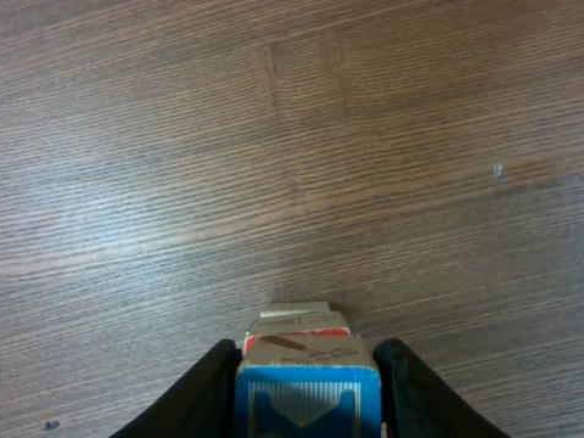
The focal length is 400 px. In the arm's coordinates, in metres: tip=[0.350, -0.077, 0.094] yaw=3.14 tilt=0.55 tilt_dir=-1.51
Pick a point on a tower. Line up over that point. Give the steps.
Tower: pixel (307, 364)
Where the gripper would land: (309, 359)
Gap right in the picture: about 0.000 m
Gap up in the picture: about 0.004 m
Picture right, in the arm's axes = (cos(yaw), sin(yaw)) = (cos(3.14), sin(3.14)) = (-1.000, 0.002)
Picture up, in the arm's axes = (-sin(yaw), cos(yaw)) = (-0.002, -1.000)
Move = gap right * picture right + gap up * picture up = 0.000 * (-1.000, 0.002) + 0.004 * (-0.002, -1.000) = (0.000, -0.004) m
Goal = tip + move = (0.350, -0.077) + (0.000, -0.004) = (0.350, -0.081) m
Distance to move = sqrt(0.000^2 + (-0.004)^2) = 0.004 m
Lined up to begin with (within 0.02 m)? 0.004 < 0.02, so yes
